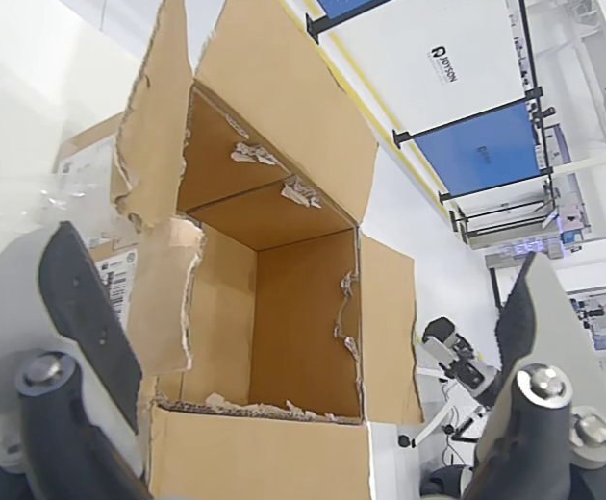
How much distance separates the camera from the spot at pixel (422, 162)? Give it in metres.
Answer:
4.122 m
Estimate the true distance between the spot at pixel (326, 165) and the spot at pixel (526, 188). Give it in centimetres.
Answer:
473.8 cm
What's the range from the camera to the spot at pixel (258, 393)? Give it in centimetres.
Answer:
55.3 cm
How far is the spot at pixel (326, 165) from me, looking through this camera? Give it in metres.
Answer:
0.496 m
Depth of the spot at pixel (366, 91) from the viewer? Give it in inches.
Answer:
127.2 in
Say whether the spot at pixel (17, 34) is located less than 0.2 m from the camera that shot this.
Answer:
no
